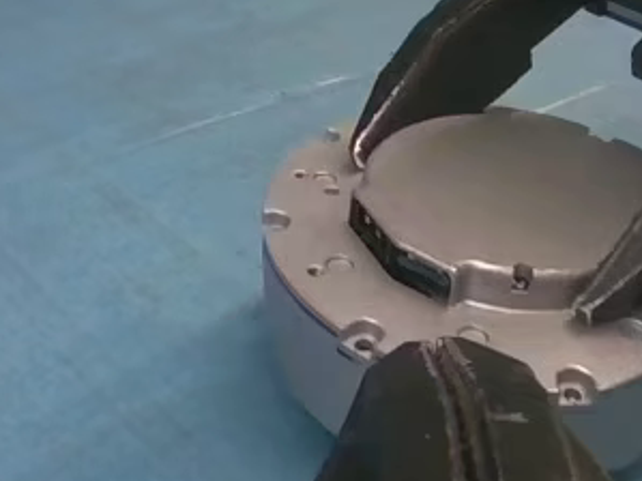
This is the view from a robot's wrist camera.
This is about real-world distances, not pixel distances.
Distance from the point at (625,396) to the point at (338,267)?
Best guess: 5.3 cm.

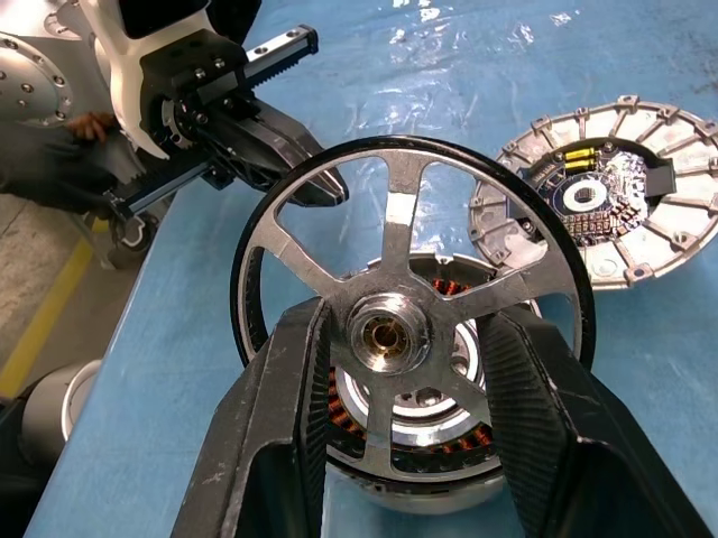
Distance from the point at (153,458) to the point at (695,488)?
Best guess: 20.7 cm.

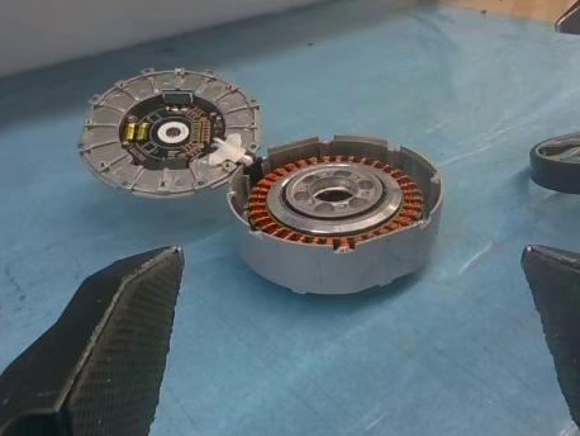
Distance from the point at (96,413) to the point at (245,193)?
Best guess: 17.8 cm.

